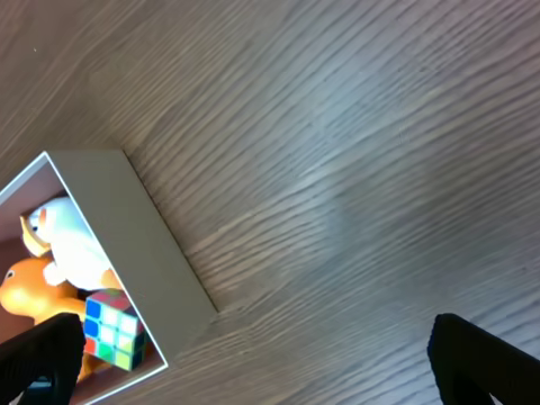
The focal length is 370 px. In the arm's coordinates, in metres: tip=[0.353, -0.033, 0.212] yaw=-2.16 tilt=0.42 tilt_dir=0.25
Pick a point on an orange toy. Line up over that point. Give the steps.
Orange toy: at (35, 299)
Spot straight below the gripper: (336, 204)
Offset right in the picture ≈ -0.279 m
Offset up in the picture ≈ -0.101 m
Picture right, in the arm's axes = (cos(yaw), sin(yaw)) = (cos(-2.16), sin(-2.16)) = (-0.556, -0.831)
Picture up, in the arm's axes = (-sin(yaw), cos(yaw)) = (0.831, -0.556)
Move = offset right × picture right + offset up × picture up = -0.279 × (-0.556, -0.831) + (-0.101) × (0.831, -0.556) = (0.071, 0.288) m
New position = tip + move = (0.353, -0.033) + (0.071, 0.288) = (0.424, 0.255) m
Length of the move = √(0.071² + 0.288²) = 0.297 m
Lined up already (within 0.02 m)? 0.297 ≥ 0.02, so no
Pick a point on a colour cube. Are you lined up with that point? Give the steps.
Colour cube: at (115, 335)
Spot straight below the gripper: (336, 204)
Offset right in the picture ≈ -0.184 m
Offset up in the picture ≈ -0.121 m
Picture right, in the arm's axes = (cos(yaw), sin(yaw)) = (cos(-2.16), sin(-2.16)) = (-0.556, -0.831)
Picture up, in the arm's axes = (-sin(yaw), cos(yaw)) = (0.831, -0.556)
Move = offset right × picture right + offset up × picture up = -0.184 × (-0.556, -0.831) + (-0.121) × (0.831, -0.556) = (0.002, 0.220) m
New position = tip + move = (0.353, -0.033) + (0.002, 0.220) = (0.355, 0.187) m
Length of the move = √(0.002² + 0.220²) = 0.220 m
Lined up (within 0.02 m)? 0.220 ≥ 0.02, so no
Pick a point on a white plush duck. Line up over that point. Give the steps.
White plush duck: at (55, 231)
Spot straight below the gripper: (336, 204)
Offset right in the picture ≈ -0.232 m
Offset up in the picture ≈ -0.026 m
Picture right, in the arm's axes = (cos(yaw), sin(yaw)) = (cos(-2.16), sin(-2.16)) = (-0.556, -0.831)
Picture up, in the arm's axes = (-sin(yaw), cos(yaw)) = (0.831, -0.556)
Move = offset right × picture right + offset up × picture up = -0.232 × (-0.556, -0.831) + (-0.026) × (0.831, -0.556) = (0.107, 0.207) m
New position = tip + move = (0.353, -0.033) + (0.107, 0.207) = (0.460, 0.174) m
Length of the move = √(0.107² + 0.207²) = 0.233 m
Lined up already (within 0.02 m)? 0.233 ≥ 0.02, so no
